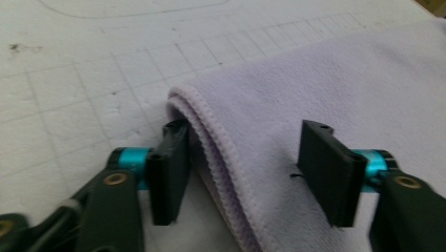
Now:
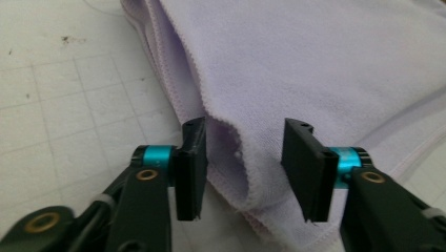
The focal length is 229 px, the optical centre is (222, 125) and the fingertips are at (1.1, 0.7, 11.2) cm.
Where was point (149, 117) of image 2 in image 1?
[123, 139]
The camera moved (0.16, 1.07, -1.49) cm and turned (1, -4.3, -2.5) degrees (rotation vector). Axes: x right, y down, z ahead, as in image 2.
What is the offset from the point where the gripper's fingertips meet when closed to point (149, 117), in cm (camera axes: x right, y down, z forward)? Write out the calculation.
Same point in image 1: (123, 139)
Lens distortion: small
With the camera's turn undone = (123, 139) rotated by (-1, 4.3, 2.5) degrees = (142, 139)
Parallax in y = 139 − 117 = 22 px
Pixels from centre = 139 − 125 = 14 px
Depth = (focal length × move down − pixels from centre × move ahead) ÷ parallax = (229 × 1.07 − 14 × (-1.49)) ÷ 22 = (245.03 − (-20.86)) ÷ 22 = 265.89 ÷ 22 = 12.1 cm
Right of the camera = (x − centre x) × depth ÷ focal length = (149 − 222) × 12.1 ÷ 229 = -3.9 cm
Down from the camera = (y − centre y) × depth ÷ focal length = (117 − 125) × 12.1 ÷ 229 = -0.4 cm
From the fingertips = (right, down, depth) − fingertips = (-3.9, -0.4, 12.1) − (1.1, 0.7, 11.2) = (-5.0, -1.1, 0.9) cm
Between the fingers? maybe
